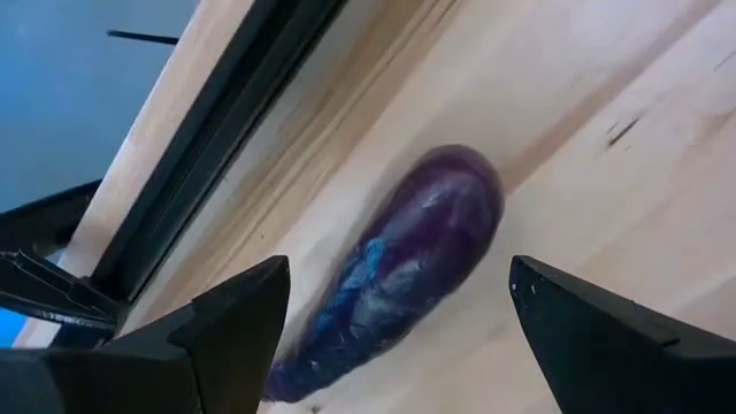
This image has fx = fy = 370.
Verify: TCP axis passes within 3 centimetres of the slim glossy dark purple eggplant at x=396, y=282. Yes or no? Yes.
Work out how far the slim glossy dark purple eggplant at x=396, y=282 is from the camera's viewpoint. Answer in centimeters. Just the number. 13
